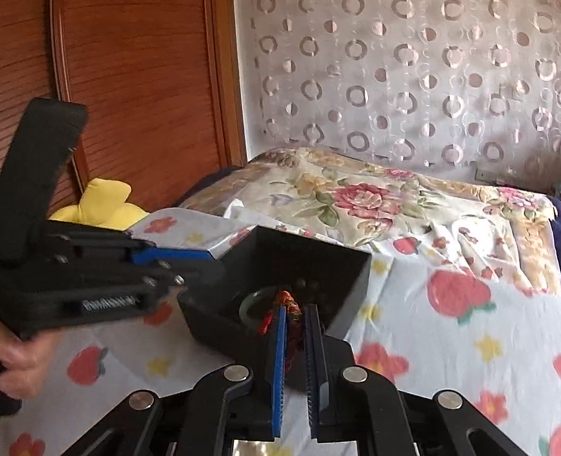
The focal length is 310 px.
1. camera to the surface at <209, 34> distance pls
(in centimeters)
109.9
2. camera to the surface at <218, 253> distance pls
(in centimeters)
39.4
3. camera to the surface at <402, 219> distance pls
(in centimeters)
95.5
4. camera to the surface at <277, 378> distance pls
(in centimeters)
8.0
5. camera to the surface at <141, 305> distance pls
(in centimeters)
13.2
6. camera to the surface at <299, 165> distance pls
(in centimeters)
130.0
